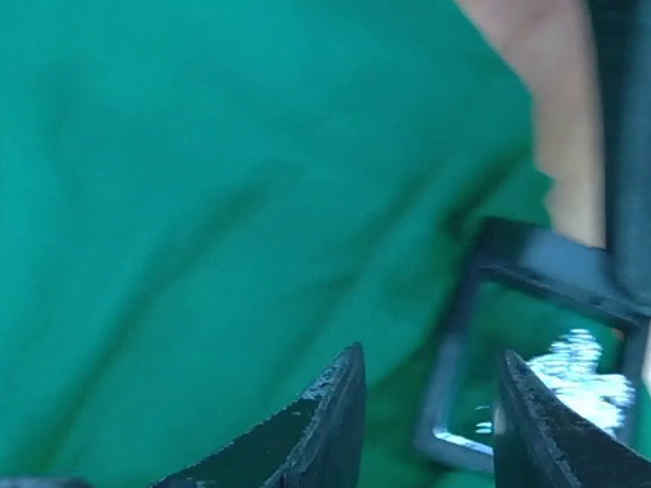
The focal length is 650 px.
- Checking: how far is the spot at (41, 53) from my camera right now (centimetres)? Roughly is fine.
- About 25 cm from the camera.
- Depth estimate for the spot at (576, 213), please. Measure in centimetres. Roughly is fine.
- It's about 24 cm away.
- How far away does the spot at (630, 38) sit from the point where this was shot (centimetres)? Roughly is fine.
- 14 cm, roughly.
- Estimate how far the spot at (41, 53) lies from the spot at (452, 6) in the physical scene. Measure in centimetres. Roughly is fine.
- 15 cm or so.
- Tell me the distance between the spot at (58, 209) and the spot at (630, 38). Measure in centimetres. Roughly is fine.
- Best guess: 18 cm.
